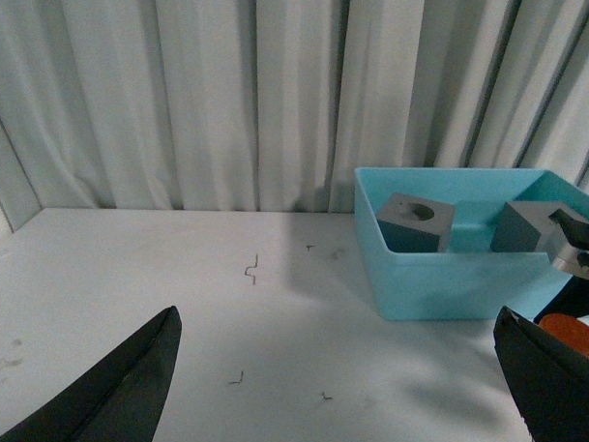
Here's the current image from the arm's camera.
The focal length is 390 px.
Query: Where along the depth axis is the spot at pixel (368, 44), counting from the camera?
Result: The estimated depth of the spot at pixel (368, 44) from the camera is 51.8 centimetres.
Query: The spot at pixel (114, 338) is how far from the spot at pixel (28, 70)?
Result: The 3D distance between the spot at pixel (28, 70) and the spot at pixel (114, 338) comes to 39.7 centimetres.
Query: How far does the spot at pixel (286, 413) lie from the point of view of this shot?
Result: The distance between the camera and the spot at pixel (286, 413) comes out to 35.2 centimetres.
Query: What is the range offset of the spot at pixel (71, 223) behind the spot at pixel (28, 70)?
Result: Along the optical axis, the spot at pixel (71, 223) lies beyond the spot at pixel (28, 70) by 10.0 centimetres.
